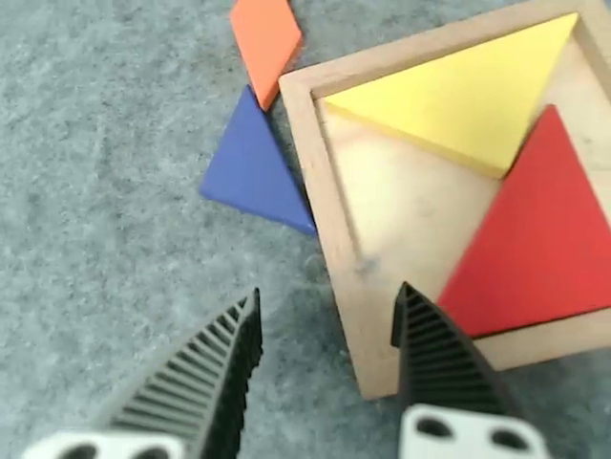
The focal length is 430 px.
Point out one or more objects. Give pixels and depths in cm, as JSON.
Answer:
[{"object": "dark blue triangle", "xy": [253, 167], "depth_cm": 16.1}]

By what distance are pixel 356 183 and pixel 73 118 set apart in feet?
0.417

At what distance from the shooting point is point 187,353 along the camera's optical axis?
96 millimetres

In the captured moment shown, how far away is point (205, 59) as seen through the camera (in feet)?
0.613

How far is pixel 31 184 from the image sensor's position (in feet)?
0.600

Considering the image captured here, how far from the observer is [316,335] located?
5.95 inches

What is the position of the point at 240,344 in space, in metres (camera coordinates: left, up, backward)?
(0.015, -0.027, -0.103)

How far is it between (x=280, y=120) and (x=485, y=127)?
0.252 ft

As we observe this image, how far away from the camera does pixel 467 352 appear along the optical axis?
9.4 centimetres

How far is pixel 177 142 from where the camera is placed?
178 mm

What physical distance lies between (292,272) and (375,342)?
39 millimetres

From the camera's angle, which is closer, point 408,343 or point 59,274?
point 408,343

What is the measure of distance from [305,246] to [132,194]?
7.5cm

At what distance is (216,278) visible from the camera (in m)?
0.161

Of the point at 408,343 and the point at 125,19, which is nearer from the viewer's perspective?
the point at 408,343

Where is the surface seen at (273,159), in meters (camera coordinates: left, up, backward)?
(0.012, 0.027, -0.160)

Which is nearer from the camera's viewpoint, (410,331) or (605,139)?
(410,331)

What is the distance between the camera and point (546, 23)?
157 mm
